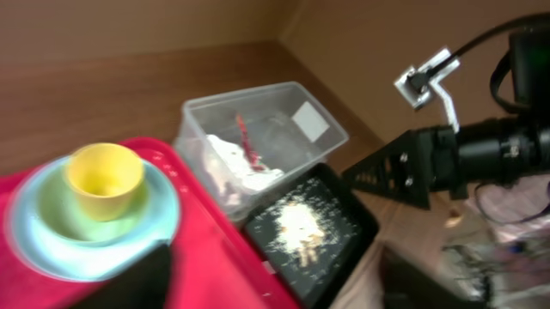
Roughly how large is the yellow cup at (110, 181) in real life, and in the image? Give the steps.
Actual size ~ 8.9 cm
Edges: (89, 144), (126, 209)
Size in the image = sqrt((126 - 89)**2 + (209 - 144)**2) = 75 px
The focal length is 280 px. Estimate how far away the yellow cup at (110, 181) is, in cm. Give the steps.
Depth = focal length * actual size / size in the image = 280 * 8.9 / 75 = 33.2 cm
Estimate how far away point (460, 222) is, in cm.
82.1
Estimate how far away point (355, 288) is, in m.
0.482
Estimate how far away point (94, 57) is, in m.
0.530
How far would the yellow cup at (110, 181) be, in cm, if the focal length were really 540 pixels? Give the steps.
Depth = focal length * actual size / size in the image = 540 * 8.9 / 75 = 64.1 cm
